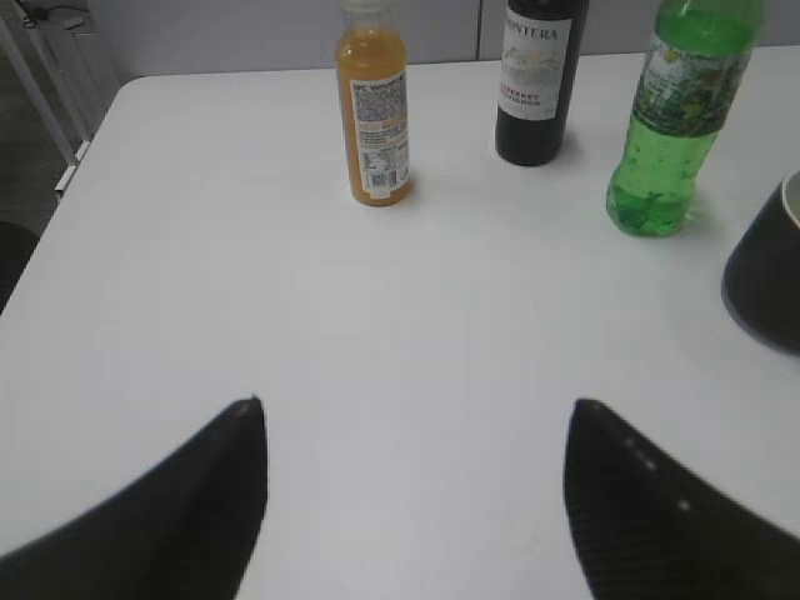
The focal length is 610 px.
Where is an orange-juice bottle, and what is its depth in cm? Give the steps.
Pixel: (370, 53)
Edge pixels: (341, 103), (405, 101)
Size in pixels = sqrt((405 - 341)^2 + (103 - 101)^2) = 64 px
Real size: about 4.9 cm
Depth = focal length * real size / size in pixels = 610 * 4.9 / 64 = 46.7 cm
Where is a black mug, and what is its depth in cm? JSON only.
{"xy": [763, 271], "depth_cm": 39.3}
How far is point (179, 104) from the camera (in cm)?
64.5
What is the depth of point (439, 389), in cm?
40.8
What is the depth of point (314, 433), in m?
0.386
